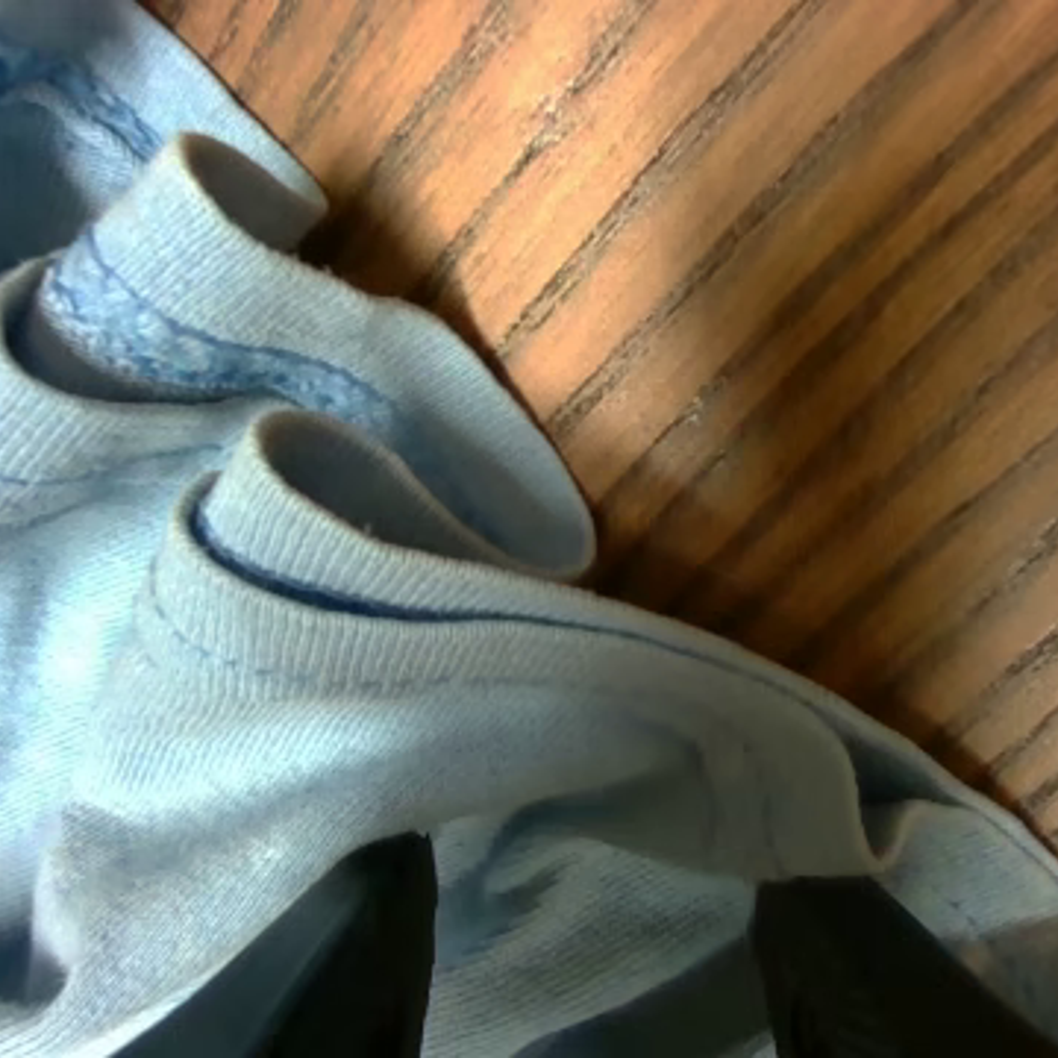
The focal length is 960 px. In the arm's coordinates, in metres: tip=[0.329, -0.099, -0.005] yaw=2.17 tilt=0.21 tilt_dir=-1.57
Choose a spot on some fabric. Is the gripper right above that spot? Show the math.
Fabric: pixel (136, 630)
Where the gripper would land: (591, 875)
Gap right in the picture: about -0.042 m
Gap up in the picture: about 0.025 m
Picture right, in the arm's axes = (cos(yaw), sin(yaw)) = (cos(2.17), sin(2.17)) = (-0.564, 0.826)
Picture up, in the arm's axes = (-sin(yaw), cos(yaw)) = (-0.826, -0.564)
Move = gap right * picture right + gap up * picture up = -0.042 * (-0.564, 0.826) + 0.025 * (-0.826, -0.564) = (0.003, -0.049) m
Target = tip + move = (0.329, -0.099) + (0.003, -0.049) = (0.332, -0.148) m
Distance to move = sqrt(0.003^2 + (-0.049)^2) = 0.049 m
Lined up (within 0.02 m)? 0.049 >= 0.02, so no
